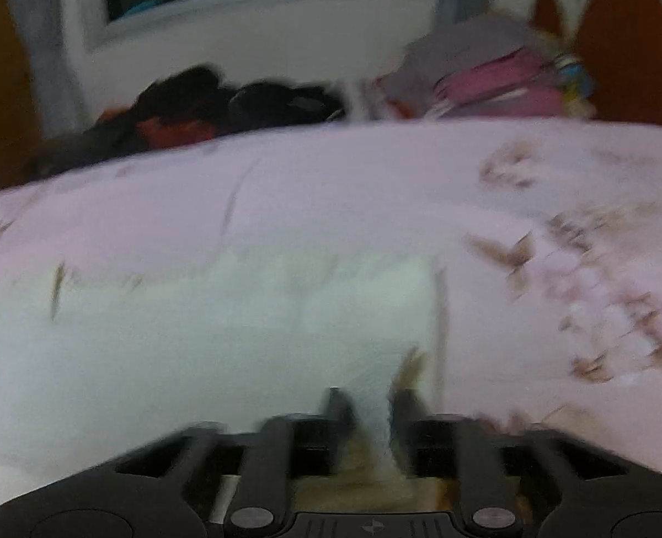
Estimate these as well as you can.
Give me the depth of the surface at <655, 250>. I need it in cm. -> It's roughly 24.5 centimetres from the lens.
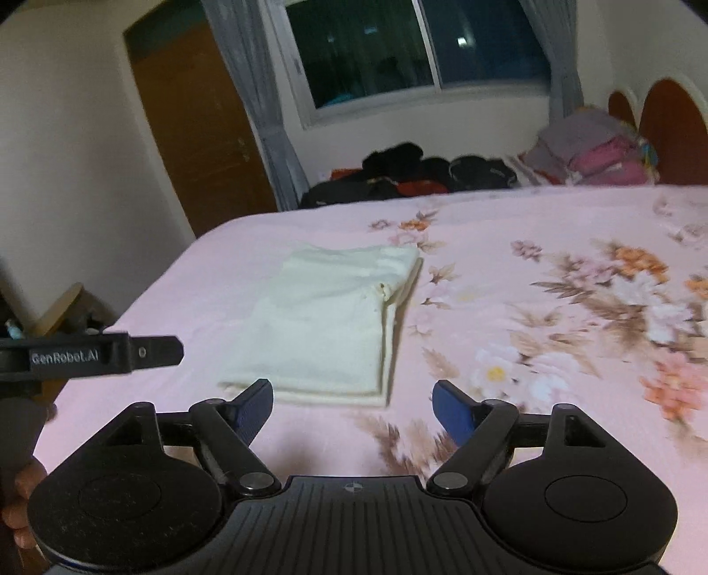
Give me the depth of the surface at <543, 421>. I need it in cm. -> It's roughly 7.7 centimetres from the lens.
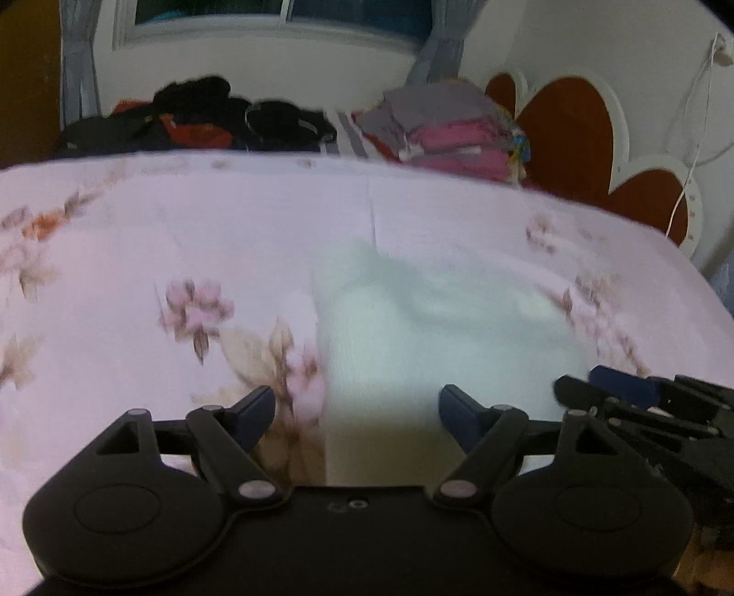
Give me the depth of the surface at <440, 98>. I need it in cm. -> It's roughly 128.6 centimetres from the lens.
